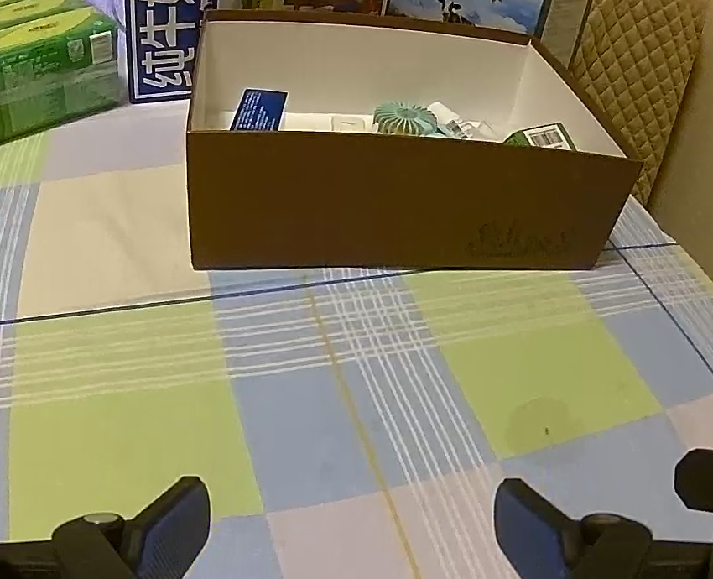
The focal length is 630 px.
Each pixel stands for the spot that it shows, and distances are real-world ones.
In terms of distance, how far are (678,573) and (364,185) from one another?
1.203 ft

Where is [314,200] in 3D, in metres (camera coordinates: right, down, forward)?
(-0.029, -0.062, 0.432)

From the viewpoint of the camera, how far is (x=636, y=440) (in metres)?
0.393

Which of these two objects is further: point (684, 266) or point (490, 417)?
point (684, 266)

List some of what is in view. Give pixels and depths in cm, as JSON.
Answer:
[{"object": "round teal fan", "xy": [402, 117], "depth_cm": 59.9}, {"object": "green barcoded packet", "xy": [544, 138], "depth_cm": 45.2}, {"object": "brown cardboard box", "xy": [402, 213], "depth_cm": 45.1}, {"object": "small blue packet", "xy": [259, 109], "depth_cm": 51.4}]

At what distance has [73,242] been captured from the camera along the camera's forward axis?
18.25 inches

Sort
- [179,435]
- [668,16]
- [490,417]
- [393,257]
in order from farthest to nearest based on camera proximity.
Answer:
[668,16] → [393,257] → [490,417] → [179,435]

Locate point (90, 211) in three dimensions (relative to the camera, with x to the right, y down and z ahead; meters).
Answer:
(-0.223, -0.068, 0.492)

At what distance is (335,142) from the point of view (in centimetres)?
39.8

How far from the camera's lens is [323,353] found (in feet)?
1.374

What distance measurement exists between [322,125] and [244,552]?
448mm

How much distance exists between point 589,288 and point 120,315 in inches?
14.77

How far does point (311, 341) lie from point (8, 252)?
0.842ft

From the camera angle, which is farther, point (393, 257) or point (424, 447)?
point (393, 257)

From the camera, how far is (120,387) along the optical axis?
14.79 inches

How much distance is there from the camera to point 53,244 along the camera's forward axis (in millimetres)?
460

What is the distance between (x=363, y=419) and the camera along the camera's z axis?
1.260 feet

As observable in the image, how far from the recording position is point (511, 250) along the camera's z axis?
49.2 cm
